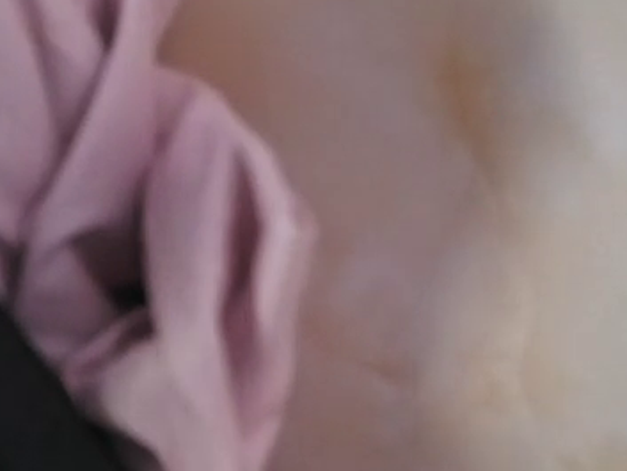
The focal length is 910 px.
Q: Give me the range from the camera to the point at column 617, row 162.
A: Approx. 92 millimeters
Q: Give me the range from the camera to the point at column 301, row 448.
A: Approx. 104 millimeters
Q: Give me the range from the camera to the point at column 462, row 276.
A: Approx. 98 millimeters
Q: Give me the range from the camera to the point at column 187, row 141.
A: Approx. 97 millimeters
Q: Give me the range from the camera to the point at column 306, row 119.
A: Approx. 103 millimeters
Q: Give me the range from the camera to the point at column 238, row 166.
A: Approx. 98 millimeters
Q: Determine whether the point at column 558, row 244 is located at a distance greater than 40 millimeters from the camera.
A: Yes
Q: Could you tell me how far apart the point at column 462, row 276 and the point at column 238, row 166 really are?
A: Approx. 27 millimeters
